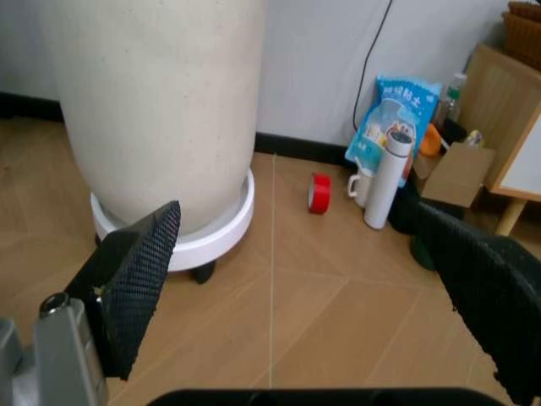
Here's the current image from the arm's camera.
Q: What is the depth value of the red tape roll? A rough figure will do.
A: 82 cm
Q: how wide would u say the red tape roll is
A rough figure will do.
A: 6 cm
Q: How wide should I open the fingers to get around the white bottle? A rough figure will do.
A: 6 cm
Q: From this vantage point, how far off is the white bottle? A rough figure will do.
A: 79 cm
